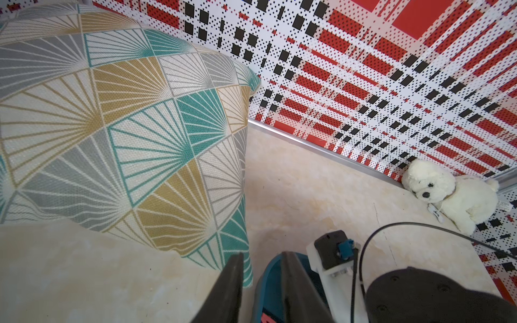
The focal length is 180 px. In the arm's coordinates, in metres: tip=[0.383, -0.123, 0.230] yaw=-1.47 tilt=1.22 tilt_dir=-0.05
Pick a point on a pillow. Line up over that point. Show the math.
Pillow: pixel (124, 104)
Going straight down, the gripper lands at: (202, 304)
Error right in the picture ≈ -0.128 m
Error up in the picture ≈ 0.135 m
Picture right, in the arm's axes = (cos(yaw), sin(yaw)) = (cos(-1.47), sin(-1.47)) = (0.101, -0.995)
Picture up, in the arm's axes = (-sin(yaw), cos(yaw)) = (0.995, 0.101)
Move = error right · picture right + error up · picture up = -0.128 · (0.101, -0.995) + 0.135 · (0.995, 0.101) = (0.121, 0.141) m
Target = tip + move = (0.383, -0.123) + (0.121, 0.141) = (0.504, 0.018) m
Distance to move = √(0.121² + 0.141²) = 0.186 m
Lined up already (within 0.02 m)? 0.186 ≥ 0.02, so no
